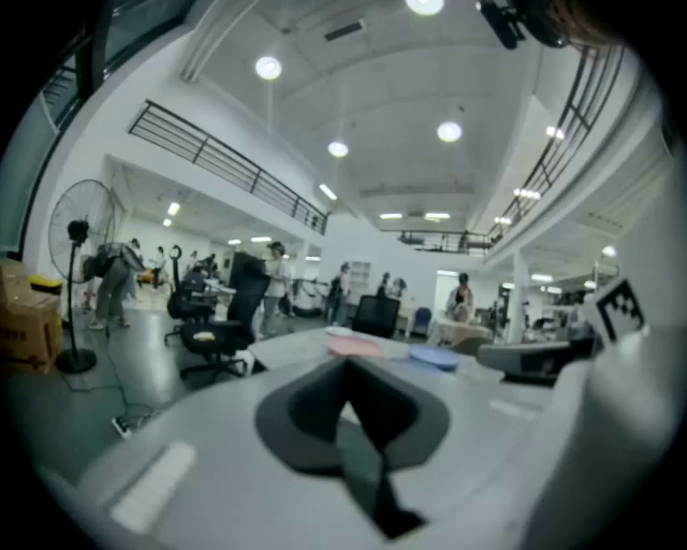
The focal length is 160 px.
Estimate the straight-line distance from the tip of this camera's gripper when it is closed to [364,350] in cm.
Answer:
63.5

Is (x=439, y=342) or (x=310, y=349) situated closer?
(x=310, y=349)

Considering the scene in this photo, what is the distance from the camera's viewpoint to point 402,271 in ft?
14.271

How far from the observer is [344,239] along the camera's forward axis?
5.200 m

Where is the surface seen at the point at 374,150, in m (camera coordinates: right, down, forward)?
(0.999, -4.310, 4.675)

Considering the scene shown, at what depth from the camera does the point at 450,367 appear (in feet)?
1.690

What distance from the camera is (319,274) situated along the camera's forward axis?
17.353 ft

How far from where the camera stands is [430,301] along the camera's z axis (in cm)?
394.9

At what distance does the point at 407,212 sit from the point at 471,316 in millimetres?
7291

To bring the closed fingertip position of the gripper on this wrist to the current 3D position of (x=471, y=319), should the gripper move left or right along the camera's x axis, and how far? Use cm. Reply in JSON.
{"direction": "right", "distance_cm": 179.5}

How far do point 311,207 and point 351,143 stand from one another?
2.584 metres

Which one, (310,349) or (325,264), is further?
(325,264)

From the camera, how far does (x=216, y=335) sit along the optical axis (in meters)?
1.000

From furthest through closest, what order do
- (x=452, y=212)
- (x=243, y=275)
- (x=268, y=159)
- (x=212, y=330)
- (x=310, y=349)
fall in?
1. (x=452, y=212)
2. (x=268, y=159)
3. (x=243, y=275)
4. (x=212, y=330)
5. (x=310, y=349)

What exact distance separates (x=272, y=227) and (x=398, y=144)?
4692 mm

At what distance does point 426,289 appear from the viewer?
4.058 metres

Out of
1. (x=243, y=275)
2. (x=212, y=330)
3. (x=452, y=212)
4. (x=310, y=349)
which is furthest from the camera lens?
(x=452, y=212)

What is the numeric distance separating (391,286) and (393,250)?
1.036m

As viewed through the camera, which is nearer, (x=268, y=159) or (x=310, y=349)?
(x=310, y=349)

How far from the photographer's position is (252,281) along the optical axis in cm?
131.1

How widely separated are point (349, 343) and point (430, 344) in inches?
62.10

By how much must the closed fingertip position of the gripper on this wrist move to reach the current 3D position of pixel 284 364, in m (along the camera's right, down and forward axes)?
(-0.197, 0.226, 0.348)

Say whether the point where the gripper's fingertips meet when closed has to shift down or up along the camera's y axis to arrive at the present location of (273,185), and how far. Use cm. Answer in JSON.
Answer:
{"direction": "up", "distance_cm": 243.8}

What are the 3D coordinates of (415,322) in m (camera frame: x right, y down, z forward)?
(1.825, 1.191, 3.874)

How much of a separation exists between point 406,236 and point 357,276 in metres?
3.093

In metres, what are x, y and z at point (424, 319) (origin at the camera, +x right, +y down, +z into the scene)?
(2.027, 1.098, 3.803)

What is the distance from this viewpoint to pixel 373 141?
424.8 cm
